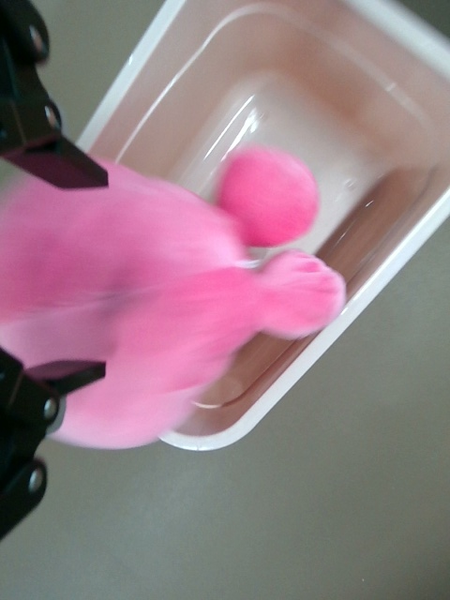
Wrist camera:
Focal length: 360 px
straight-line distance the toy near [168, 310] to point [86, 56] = 37.6 centimetres
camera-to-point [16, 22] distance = 9.5 centimetres
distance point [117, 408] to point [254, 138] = 31.0 centimetres
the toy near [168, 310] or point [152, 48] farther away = point [152, 48]
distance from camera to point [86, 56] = 40.6 centimetres
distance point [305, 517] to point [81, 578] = 33.2 centimetres
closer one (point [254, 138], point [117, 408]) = point [117, 408]
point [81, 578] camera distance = 50.3 centimetres
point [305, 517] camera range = 43.2 centimetres
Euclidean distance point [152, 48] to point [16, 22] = 22.2 centimetres
